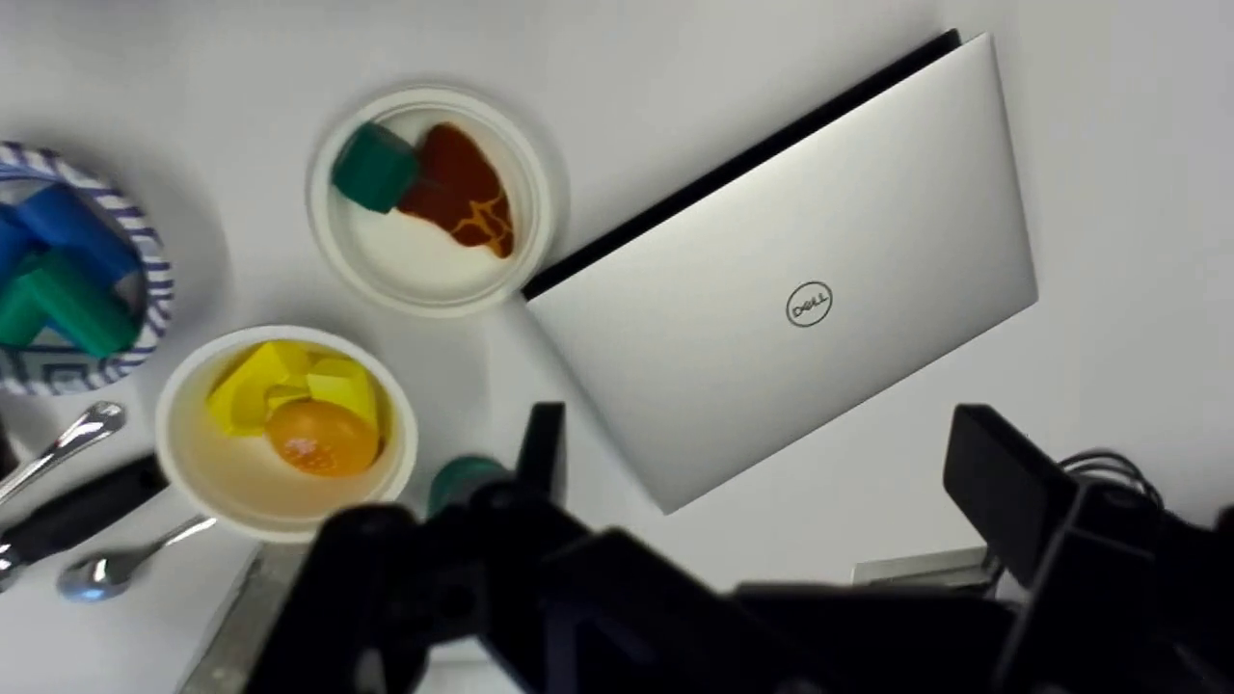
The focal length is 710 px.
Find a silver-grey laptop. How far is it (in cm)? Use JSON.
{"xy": [732, 290], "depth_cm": 49.5}
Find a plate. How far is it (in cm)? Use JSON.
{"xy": [428, 296], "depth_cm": 48.3}
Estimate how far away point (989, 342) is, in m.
0.595
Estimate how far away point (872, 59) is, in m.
0.484
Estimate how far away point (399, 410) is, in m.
0.447
